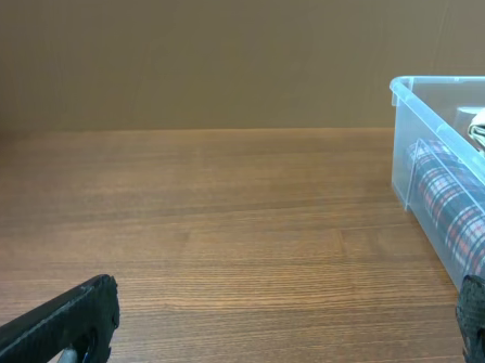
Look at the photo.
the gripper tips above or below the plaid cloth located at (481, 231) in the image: below
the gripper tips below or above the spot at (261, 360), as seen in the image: above
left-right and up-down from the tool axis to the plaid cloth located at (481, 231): right 0.145 m, down 0.087 m
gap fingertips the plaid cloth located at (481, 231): 0.224 m
